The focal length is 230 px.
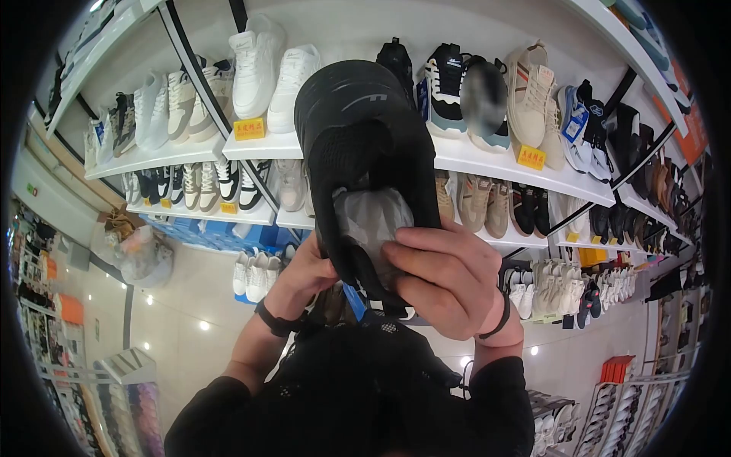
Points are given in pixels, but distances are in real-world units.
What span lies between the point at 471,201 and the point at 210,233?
49.05 inches

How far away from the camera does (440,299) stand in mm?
129

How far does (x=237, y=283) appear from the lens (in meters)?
1.137

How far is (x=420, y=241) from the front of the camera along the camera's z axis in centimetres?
14.9

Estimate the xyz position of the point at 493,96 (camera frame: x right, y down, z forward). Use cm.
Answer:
(28.2, -28.7, 38.7)

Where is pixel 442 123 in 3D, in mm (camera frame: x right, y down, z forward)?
(145, -194, 381)

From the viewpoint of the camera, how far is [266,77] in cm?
37.3

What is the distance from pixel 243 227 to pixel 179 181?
1.329 feet

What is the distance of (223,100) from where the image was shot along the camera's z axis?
1.431ft

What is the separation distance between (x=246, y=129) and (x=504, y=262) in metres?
1.217

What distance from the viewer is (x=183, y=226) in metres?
1.020

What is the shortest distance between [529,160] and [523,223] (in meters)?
0.441

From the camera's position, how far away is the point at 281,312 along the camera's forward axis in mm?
311

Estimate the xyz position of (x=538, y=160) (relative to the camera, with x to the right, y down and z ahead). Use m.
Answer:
(0.382, -0.150, 0.388)

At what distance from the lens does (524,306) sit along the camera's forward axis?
868mm

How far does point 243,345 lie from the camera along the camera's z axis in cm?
30.7
